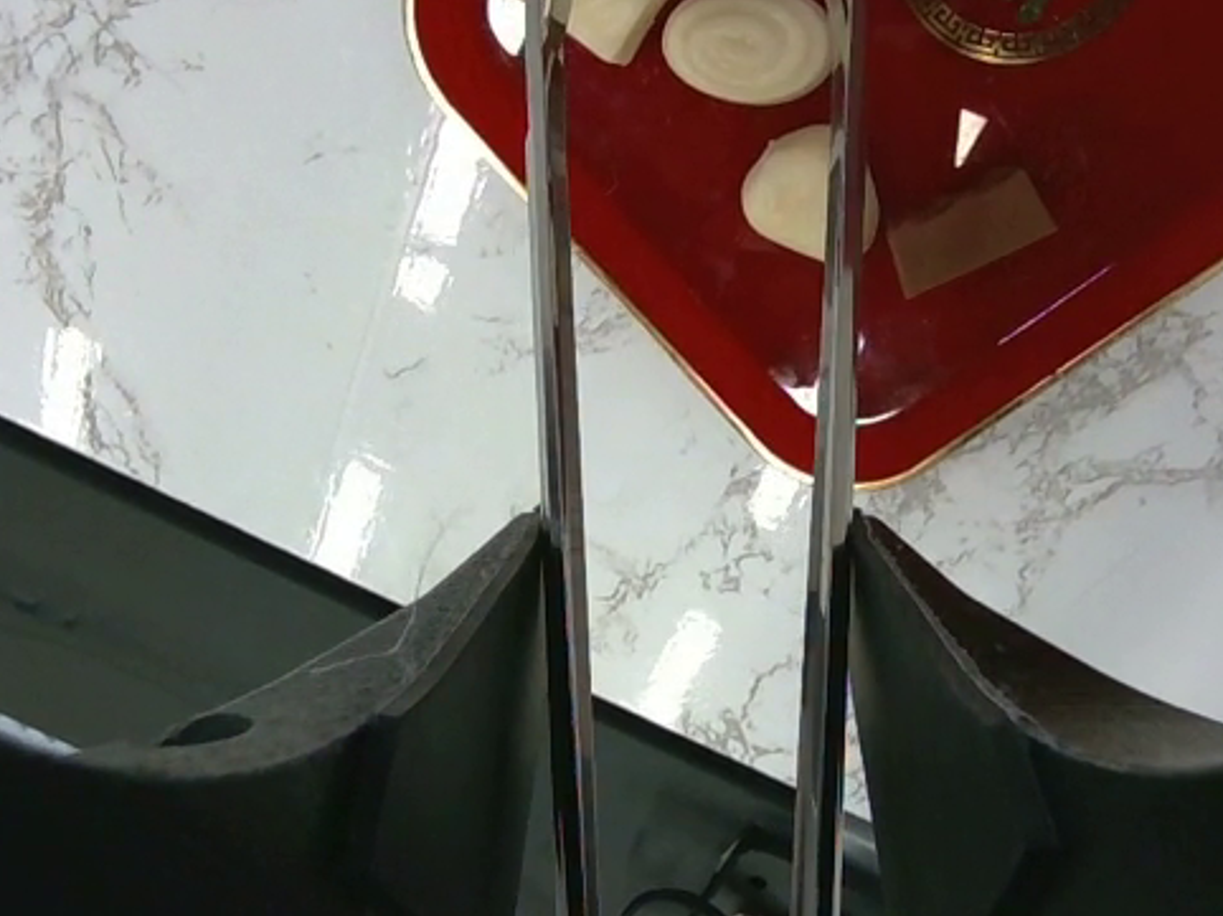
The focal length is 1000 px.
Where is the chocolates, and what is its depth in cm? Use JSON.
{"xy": [744, 44], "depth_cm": 21.5}
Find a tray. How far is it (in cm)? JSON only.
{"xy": [1221, 72], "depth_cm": 21.5}
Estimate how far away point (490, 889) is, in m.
0.103
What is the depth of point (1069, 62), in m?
0.218
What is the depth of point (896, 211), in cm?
23.7
